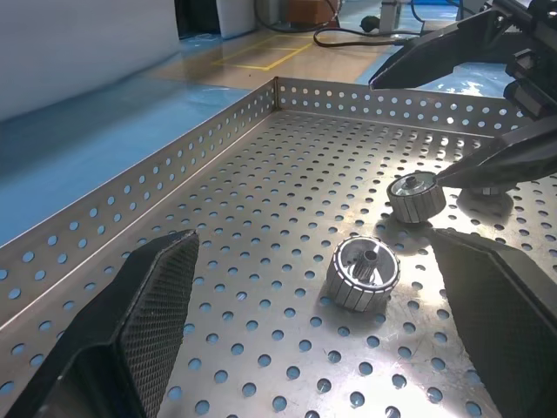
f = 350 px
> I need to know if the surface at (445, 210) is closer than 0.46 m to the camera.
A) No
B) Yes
B
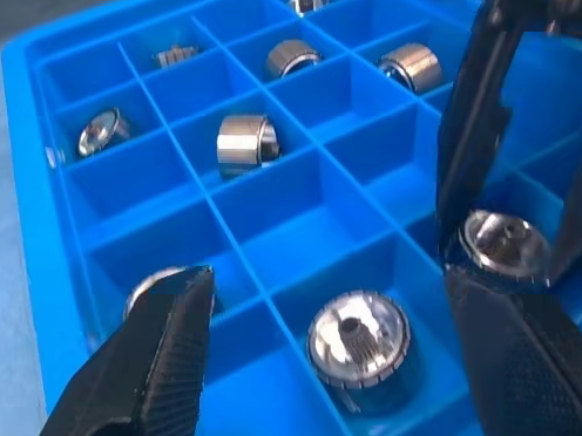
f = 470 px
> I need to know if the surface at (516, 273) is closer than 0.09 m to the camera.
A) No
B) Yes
A
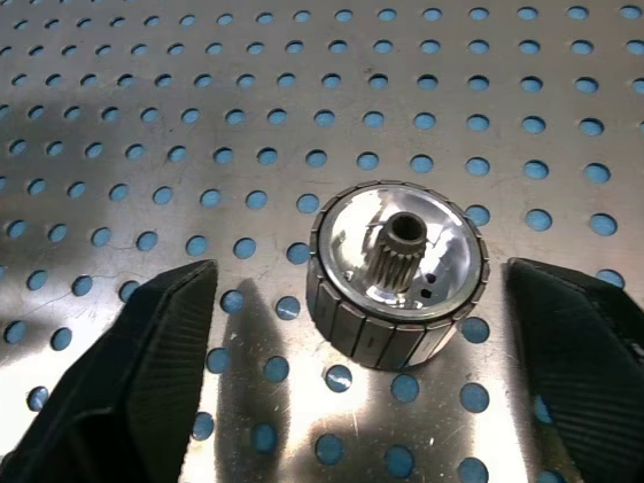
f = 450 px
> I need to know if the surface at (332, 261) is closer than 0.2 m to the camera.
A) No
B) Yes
B
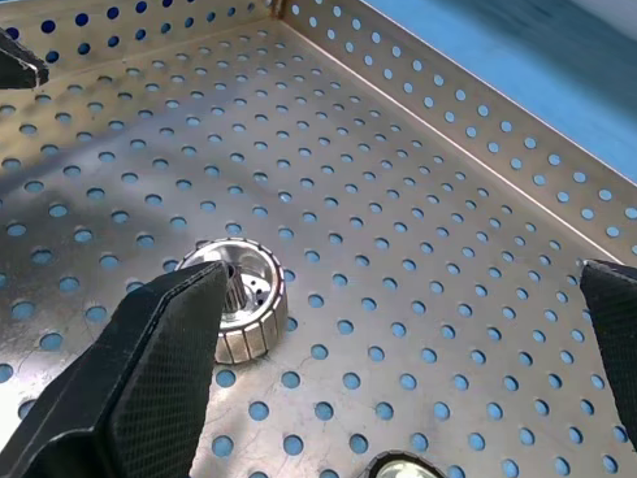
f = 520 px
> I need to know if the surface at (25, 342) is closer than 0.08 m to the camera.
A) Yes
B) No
B
